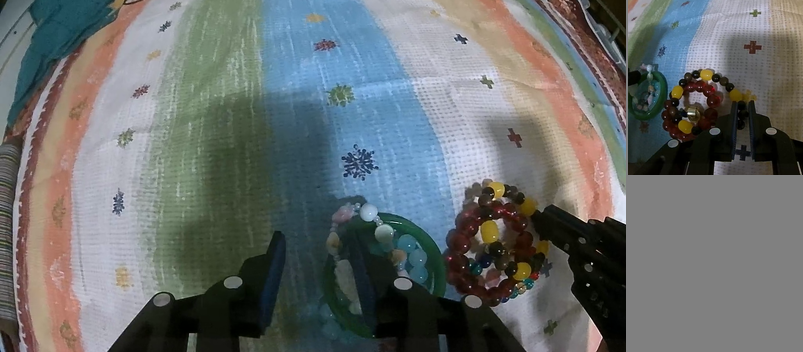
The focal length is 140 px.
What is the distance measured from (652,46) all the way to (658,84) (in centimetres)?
8.9

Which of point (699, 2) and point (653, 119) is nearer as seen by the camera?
point (653, 119)

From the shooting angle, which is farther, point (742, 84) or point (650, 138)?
point (650, 138)

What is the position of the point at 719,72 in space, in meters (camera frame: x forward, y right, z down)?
(0.152, 0.004, -0.017)

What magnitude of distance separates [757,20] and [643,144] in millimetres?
235

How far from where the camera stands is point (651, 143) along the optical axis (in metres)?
0.16

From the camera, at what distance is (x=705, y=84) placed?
0.15 m

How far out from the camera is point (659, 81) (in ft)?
0.58

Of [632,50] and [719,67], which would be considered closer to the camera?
[719,67]

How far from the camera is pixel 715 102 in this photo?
13.5 centimetres

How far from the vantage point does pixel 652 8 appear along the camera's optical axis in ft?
0.92

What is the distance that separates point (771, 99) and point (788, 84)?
24mm

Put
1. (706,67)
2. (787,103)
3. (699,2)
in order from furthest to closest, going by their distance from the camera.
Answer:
1. (699,2)
2. (706,67)
3. (787,103)

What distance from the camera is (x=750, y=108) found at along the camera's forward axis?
105 millimetres

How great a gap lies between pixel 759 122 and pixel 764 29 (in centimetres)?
12.0

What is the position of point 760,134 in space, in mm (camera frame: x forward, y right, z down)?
(77, 27, 30)

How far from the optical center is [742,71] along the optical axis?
14.3cm

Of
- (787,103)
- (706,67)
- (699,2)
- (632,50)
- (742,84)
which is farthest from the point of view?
(632,50)

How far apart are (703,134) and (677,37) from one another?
6.61 inches

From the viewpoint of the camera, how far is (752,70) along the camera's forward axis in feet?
0.46

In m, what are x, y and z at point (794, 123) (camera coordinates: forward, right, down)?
(0.109, 0.073, 0.036)

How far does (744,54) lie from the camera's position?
5.80 inches

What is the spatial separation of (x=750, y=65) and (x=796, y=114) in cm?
7.1
